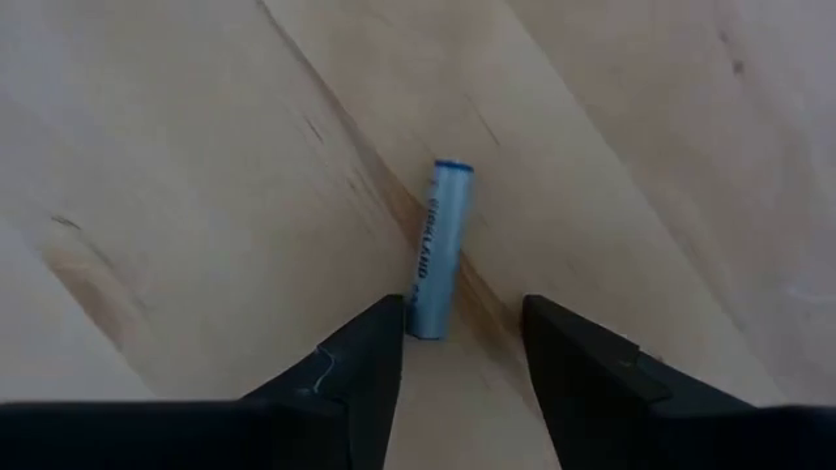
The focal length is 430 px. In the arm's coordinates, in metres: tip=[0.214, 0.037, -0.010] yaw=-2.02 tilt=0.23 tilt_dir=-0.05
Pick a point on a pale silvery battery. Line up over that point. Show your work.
Pale silvery battery: pixel (438, 248)
Going straight down, the gripper lands at: (463, 309)
Gap right in the image ≈ -0.006 m
Gap up in the image ≈ 0.017 m
Image right, in the arm's axes = (cos(yaw), sin(yaw)) = (cos(-2.02), sin(-2.02)) = (-0.434, -0.901)
Image up, in the arm's axes = (-sin(yaw), cos(yaw)) = (0.901, -0.434)
Move = gap right · image right + gap up · image up = -0.006 · (-0.434, -0.901) + 0.017 · (0.901, -0.434) = (0.018, -0.002) m
New position = tip + move = (0.214, 0.037) + (0.018, -0.002) = (0.232, 0.035) m
Length of the move = √(0.018² + (-0.002)²) = 0.018 m
Lined up before moving (within 0.02 m)? 0.018 < 0.02, so yes
